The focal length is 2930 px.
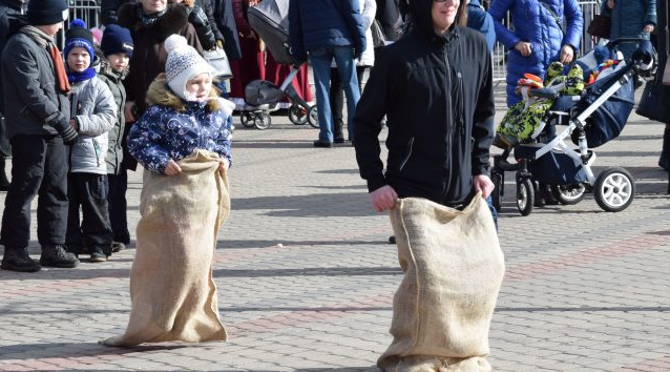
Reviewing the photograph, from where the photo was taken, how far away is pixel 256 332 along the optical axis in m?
14.7

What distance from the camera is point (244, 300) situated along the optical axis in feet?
53.6

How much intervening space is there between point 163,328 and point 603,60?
9.01 metres

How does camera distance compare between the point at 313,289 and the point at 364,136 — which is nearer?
the point at 364,136

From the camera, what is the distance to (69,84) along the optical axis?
18.7 metres

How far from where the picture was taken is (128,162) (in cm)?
1955

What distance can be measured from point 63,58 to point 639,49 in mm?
4407

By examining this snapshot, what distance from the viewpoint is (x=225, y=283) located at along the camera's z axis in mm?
17297

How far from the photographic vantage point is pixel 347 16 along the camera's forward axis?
29.0m

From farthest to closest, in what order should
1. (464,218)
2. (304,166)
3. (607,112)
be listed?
(304,166)
(607,112)
(464,218)

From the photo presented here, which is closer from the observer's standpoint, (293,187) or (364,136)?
(364,136)

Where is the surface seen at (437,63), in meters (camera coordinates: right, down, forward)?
(0.45, -0.54, 12.83)

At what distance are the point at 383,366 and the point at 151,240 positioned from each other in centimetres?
152

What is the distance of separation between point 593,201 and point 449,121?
10.5 meters

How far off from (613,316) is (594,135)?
23.6 ft

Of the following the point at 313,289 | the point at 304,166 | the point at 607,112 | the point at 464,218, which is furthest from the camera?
the point at 304,166

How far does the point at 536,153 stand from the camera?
21.6 m

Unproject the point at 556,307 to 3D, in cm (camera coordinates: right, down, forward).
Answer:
(118, 65, 1561)

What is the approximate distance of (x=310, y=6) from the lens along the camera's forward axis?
95.0 ft

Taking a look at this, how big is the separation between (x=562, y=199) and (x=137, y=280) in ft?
29.9

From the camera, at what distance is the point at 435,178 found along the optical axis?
12.9 m

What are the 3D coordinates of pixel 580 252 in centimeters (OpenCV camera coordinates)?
(157, 43, 1880)

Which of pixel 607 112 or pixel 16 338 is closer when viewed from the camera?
pixel 16 338
